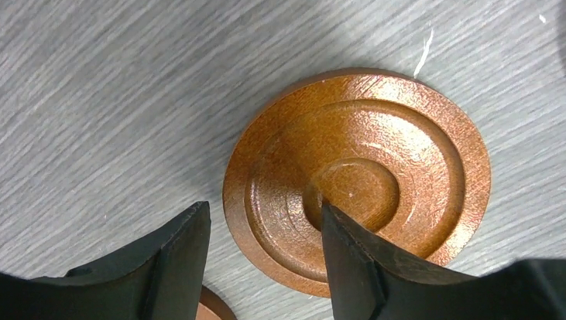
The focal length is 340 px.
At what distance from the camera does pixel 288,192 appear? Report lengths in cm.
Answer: 14.5 centimetres.
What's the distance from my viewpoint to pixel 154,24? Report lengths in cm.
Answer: 12.4 centimetres.
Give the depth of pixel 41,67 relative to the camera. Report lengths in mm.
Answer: 132 millimetres.
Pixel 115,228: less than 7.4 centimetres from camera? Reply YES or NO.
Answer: NO.
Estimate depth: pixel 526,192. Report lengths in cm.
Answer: 14.9 centimetres.
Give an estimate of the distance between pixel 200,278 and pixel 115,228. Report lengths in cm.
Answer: 6.8 centimetres.
